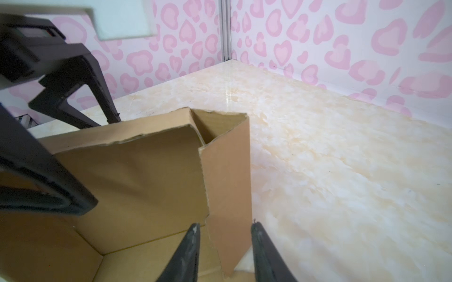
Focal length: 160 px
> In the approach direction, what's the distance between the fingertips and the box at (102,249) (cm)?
4.5 cm
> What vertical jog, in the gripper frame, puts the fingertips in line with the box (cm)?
Down: 9.3 cm
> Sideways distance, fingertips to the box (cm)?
Left: 13.8 cm
